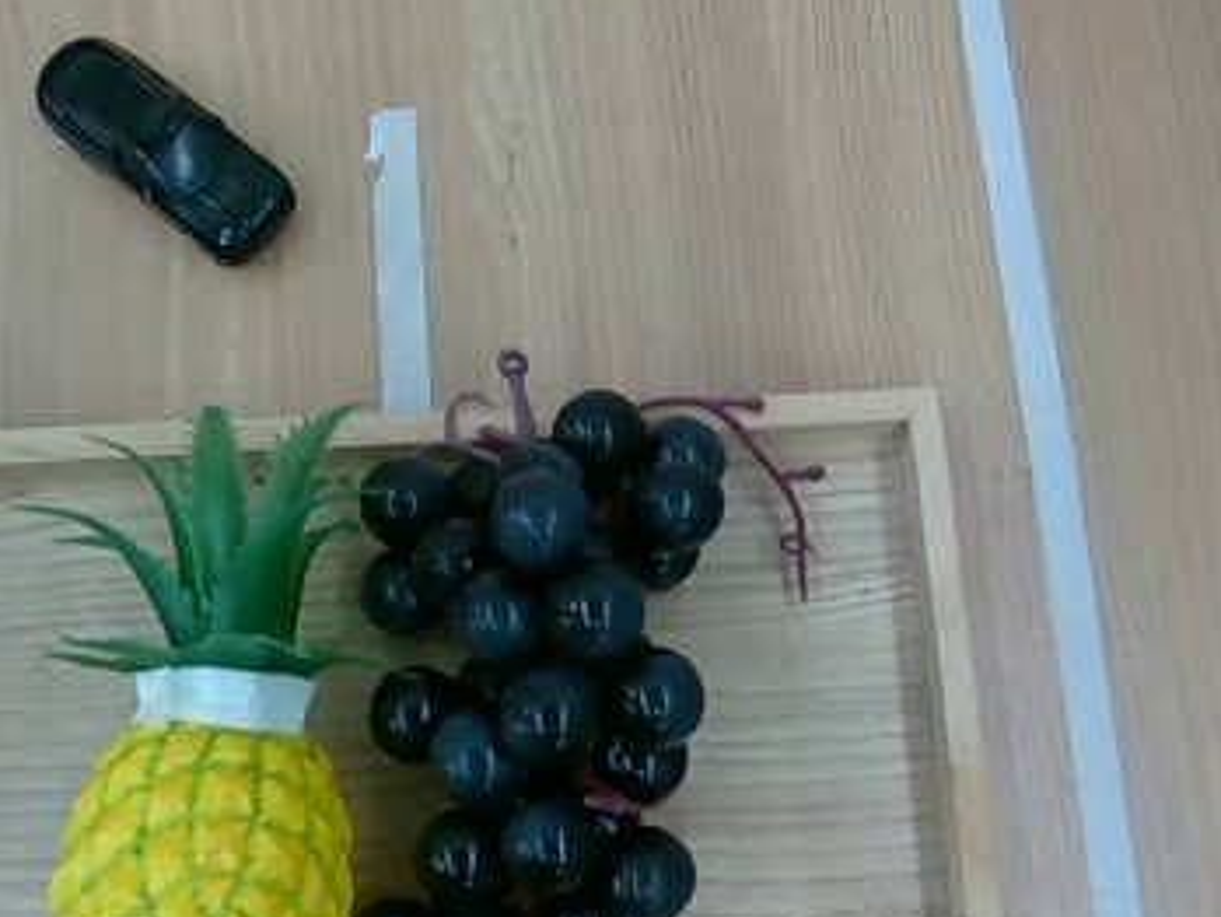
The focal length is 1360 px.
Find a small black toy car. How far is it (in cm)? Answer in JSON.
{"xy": [103, 96], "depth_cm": 33.1}
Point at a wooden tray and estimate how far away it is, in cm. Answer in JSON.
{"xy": [830, 813], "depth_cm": 32.5}
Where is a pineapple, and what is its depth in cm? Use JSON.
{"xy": [211, 838], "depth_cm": 25.9}
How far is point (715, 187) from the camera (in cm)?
36.2
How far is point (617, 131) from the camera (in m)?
0.363
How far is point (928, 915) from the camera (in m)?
0.322
